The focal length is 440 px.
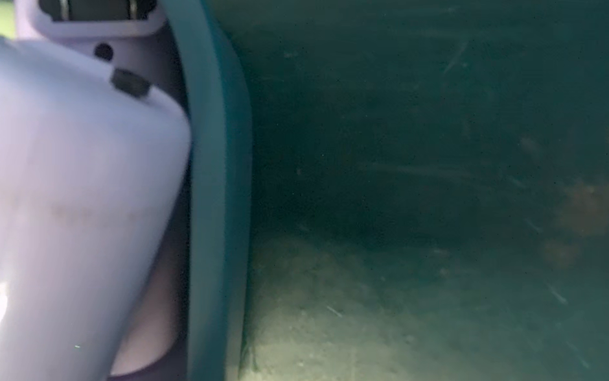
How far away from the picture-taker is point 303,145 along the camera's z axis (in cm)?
12.8

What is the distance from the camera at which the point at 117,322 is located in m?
0.068

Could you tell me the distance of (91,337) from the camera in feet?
0.210

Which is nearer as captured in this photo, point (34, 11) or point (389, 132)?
point (34, 11)

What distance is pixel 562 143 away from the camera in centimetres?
12.2

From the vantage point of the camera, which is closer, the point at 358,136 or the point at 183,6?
the point at 183,6

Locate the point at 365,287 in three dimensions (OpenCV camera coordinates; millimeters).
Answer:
(16, 26, 132)

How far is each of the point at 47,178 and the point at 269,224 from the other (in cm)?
8.3

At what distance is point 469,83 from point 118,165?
9.5cm

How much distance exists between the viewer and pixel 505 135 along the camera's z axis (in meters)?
0.123

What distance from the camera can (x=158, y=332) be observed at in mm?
95

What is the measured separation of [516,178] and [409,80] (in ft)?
0.114

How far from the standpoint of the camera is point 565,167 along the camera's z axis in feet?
0.404

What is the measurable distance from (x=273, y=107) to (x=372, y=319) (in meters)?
0.064

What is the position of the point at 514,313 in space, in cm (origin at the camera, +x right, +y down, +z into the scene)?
(5.2, 3.0, 12.8)

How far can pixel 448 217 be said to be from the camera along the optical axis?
0.417 feet

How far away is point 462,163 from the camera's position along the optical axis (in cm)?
12.5

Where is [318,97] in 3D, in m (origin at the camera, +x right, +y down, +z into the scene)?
(0.003, -0.025, 0.126)

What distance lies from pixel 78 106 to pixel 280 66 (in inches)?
3.09
